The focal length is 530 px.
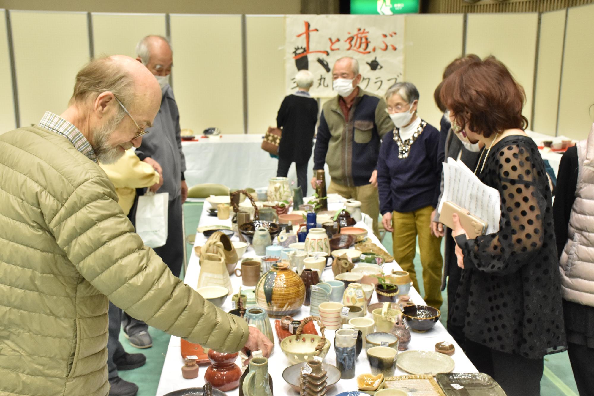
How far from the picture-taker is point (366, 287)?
2016mm

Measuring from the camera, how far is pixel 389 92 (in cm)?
338

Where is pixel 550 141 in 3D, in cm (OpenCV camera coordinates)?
(283, -63, 590)

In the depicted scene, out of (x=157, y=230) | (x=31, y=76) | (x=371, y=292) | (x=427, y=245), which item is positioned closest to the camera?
(x=371, y=292)

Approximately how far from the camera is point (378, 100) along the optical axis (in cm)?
396

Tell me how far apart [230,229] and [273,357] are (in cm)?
150

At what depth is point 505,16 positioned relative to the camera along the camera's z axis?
269 inches

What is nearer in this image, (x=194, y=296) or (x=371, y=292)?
(x=194, y=296)

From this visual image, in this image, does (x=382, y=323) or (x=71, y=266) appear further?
(x=382, y=323)

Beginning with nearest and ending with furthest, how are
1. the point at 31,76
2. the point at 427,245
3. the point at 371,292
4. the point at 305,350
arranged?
the point at 305,350 < the point at 371,292 < the point at 427,245 < the point at 31,76

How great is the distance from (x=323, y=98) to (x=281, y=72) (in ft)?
2.14

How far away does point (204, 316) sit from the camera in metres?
1.21

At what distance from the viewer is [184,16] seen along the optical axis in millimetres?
6707

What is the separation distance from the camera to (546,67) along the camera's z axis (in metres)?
6.78

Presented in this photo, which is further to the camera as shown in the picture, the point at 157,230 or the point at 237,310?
the point at 157,230

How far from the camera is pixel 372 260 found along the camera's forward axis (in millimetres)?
2434

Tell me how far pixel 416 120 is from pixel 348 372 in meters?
2.18

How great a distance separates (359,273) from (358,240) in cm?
57

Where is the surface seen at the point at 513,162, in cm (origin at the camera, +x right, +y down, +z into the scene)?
(67, -11, 165)

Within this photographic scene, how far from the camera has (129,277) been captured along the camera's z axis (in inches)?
42.4

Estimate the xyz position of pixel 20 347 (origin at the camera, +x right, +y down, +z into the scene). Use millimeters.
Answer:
(-591, 320, 1133)

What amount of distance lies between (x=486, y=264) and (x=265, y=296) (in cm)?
76

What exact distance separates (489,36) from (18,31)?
5.89m
